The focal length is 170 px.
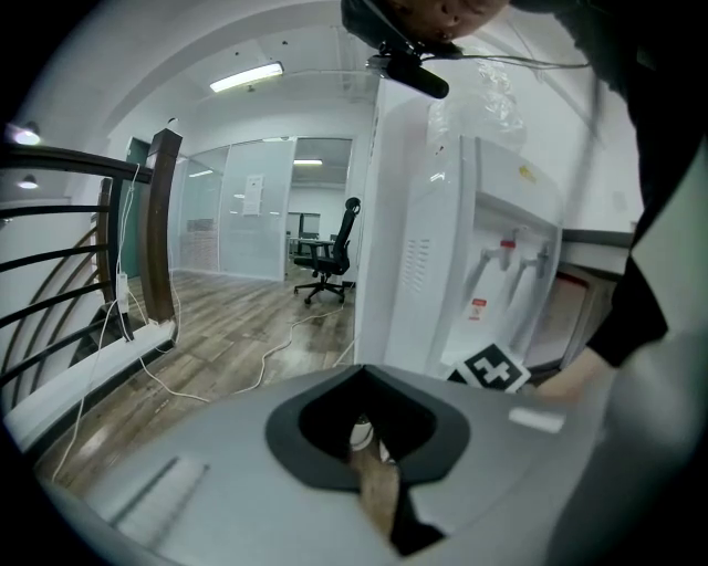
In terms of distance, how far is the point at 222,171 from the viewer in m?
2.005

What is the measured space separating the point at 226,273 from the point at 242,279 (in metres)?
0.475

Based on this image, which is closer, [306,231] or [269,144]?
[269,144]

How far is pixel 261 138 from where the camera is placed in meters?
1.907

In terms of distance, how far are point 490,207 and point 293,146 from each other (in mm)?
2832

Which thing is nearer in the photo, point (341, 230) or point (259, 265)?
point (341, 230)

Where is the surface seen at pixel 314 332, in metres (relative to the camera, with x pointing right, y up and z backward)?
(-0.284, -0.354, -1.123)

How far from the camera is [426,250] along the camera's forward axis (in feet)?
0.982

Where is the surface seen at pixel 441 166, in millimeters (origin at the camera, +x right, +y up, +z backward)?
(150, 201, -235)

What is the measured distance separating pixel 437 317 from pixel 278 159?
9.459 feet

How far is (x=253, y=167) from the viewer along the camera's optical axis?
2.018m

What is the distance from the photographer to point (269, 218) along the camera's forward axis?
7.182 feet

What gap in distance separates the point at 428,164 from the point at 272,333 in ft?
3.875

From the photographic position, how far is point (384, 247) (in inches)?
18.86

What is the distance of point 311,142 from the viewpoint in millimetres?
2115

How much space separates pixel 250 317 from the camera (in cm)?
117.7

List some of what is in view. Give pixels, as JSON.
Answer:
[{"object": "black railing", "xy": [66, 265]}, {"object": "white water dispenser", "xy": [476, 254]}, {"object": "office chair", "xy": [332, 254]}]

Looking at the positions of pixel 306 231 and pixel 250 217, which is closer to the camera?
pixel 250 217
